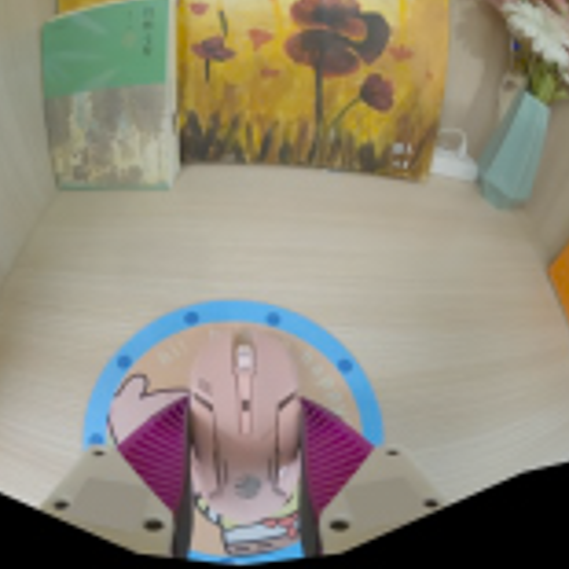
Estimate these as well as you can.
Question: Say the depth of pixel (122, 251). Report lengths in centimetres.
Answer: 28.8 cm

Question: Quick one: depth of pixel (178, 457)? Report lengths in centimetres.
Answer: 9.7 cm

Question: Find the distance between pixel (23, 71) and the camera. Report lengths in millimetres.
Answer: 198 mm

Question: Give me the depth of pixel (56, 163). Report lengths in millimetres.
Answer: 312 mm

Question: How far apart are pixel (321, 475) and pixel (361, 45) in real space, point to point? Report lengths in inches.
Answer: 15.6 in

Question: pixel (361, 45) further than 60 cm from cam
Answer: no

